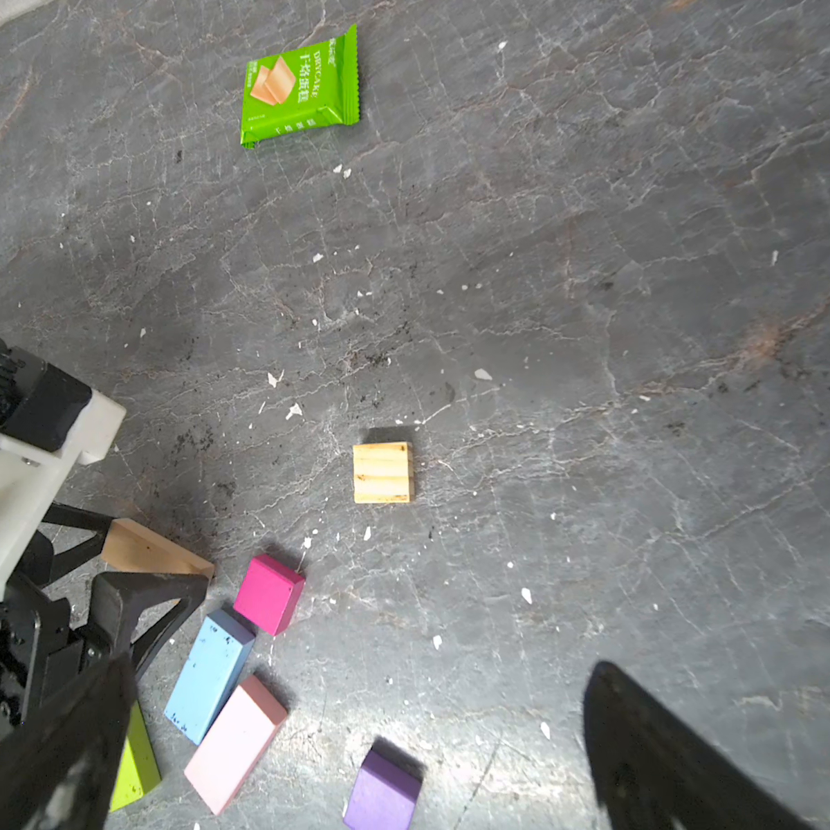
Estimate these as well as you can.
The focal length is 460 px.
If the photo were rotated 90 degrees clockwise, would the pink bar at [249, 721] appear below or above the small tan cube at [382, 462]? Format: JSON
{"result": "above"}
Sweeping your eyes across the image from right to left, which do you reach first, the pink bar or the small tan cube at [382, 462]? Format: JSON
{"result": "the small tan cube"}
